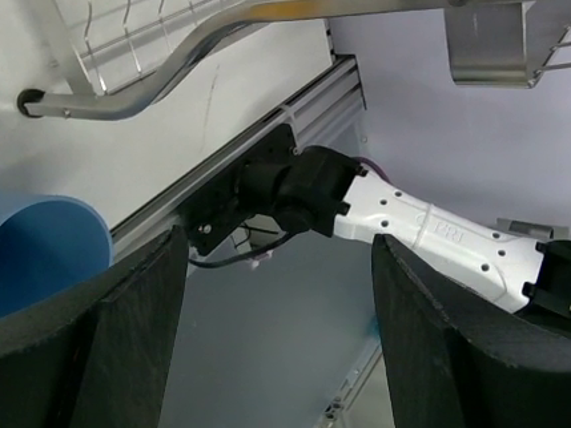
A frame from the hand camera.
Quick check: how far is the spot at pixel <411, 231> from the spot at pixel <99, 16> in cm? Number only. 34.3
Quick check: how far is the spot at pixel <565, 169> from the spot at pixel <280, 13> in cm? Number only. 61.9
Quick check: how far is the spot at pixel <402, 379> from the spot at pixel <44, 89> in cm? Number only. 40.2
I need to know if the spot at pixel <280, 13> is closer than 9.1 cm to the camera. no
